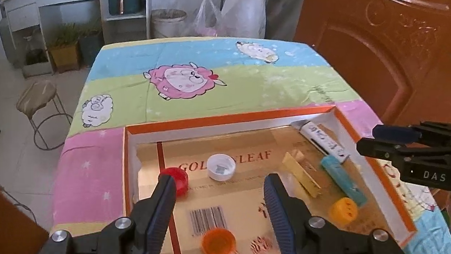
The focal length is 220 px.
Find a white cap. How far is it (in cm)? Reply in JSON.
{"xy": [220, 165], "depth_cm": 23.5}
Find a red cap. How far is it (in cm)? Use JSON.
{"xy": [182, 179], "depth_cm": 21.6}
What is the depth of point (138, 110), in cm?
30.2
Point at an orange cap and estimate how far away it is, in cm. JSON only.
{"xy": [218, 242], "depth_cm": 17.3}
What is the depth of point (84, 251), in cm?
6.1
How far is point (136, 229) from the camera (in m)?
0.074
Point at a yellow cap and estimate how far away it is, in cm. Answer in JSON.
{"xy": [342, 211], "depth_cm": 20.6}
